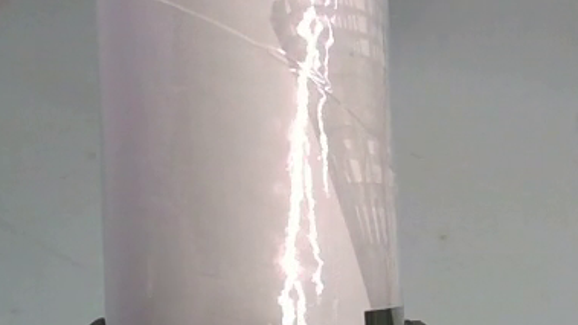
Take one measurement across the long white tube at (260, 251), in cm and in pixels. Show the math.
Real size: about 5.3 cm
Endpoints: (105, 256), (393, 247)
Apparent size = sqrt((393 - 105)^2 + (256 - 247)^2) = 288 px
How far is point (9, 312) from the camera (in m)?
0.44
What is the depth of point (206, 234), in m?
0.11
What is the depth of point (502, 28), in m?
0.52
